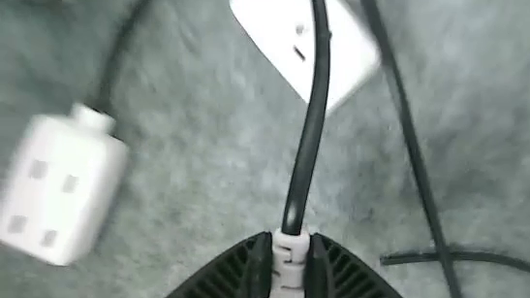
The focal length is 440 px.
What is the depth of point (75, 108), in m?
0.169
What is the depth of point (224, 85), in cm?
16.8
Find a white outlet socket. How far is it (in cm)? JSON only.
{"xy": [269, 2], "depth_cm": 14.5}
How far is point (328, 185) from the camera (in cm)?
17.4
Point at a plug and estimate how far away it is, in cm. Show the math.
Pixel: (68, 166)
Endpoints: (31, 256), (91, 109)
Span in pixels = sqrt((91 - 31)**2 + (256 - 109)**2) = 159 px
Actual span ~ 5.7 cm
Distance from the camera = focal length * actual span / span in pixels = 440 * 5.7 / 159 = 15.8 cm
